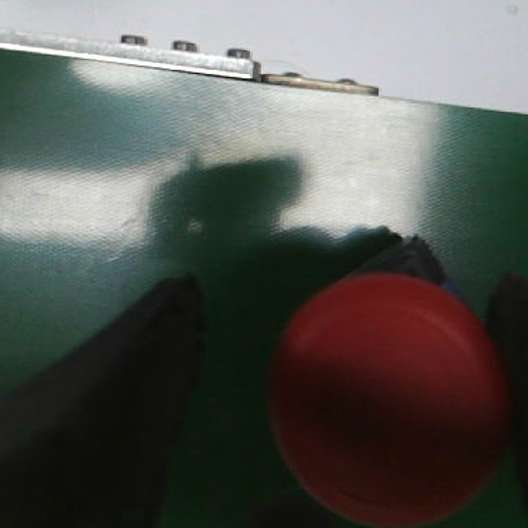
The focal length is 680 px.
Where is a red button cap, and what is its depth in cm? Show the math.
Position in the image: (390, 414)
Endpoints: (287, 464), (488, 338)
Apparent size = √((488 − 287)² + (464 − 338)²) = 237 px
Actual size ≈ 3.8 cm
Distance = focal length × actual size / apparent size = 680 × 3.8 / 237 = 10.9 cm
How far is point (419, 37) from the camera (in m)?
0.264
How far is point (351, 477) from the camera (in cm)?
10.7
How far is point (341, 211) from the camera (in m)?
0.186
